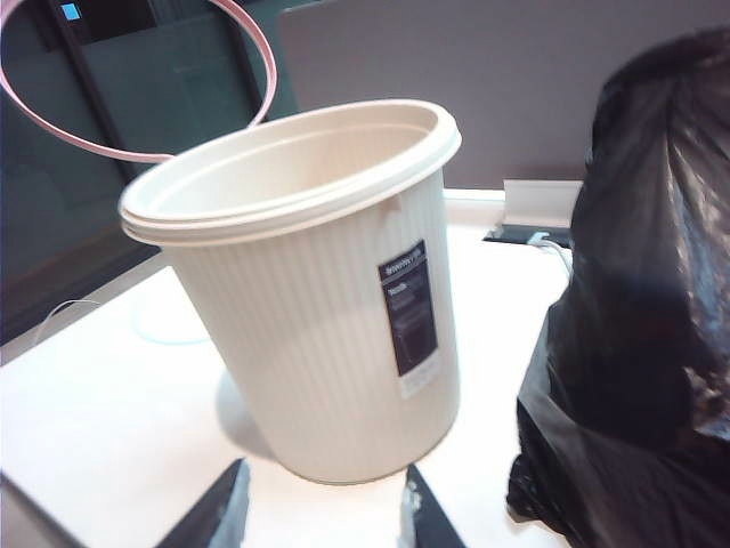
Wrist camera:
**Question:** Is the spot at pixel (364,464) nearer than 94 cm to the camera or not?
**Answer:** Yes.

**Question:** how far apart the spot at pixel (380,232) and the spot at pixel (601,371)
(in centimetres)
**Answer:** Around 15.1 cm.

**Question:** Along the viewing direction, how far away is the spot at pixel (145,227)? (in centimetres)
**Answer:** Around 31.0 cm.

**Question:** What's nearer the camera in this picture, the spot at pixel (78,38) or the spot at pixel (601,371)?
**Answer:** The spot at pixel (601,371).

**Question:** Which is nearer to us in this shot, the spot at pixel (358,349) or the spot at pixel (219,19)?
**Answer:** The spot at pixel (358,349).

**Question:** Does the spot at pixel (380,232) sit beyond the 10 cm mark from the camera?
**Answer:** Yes.

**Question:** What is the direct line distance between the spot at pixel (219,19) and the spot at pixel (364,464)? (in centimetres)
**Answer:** Around 351.7 cm.

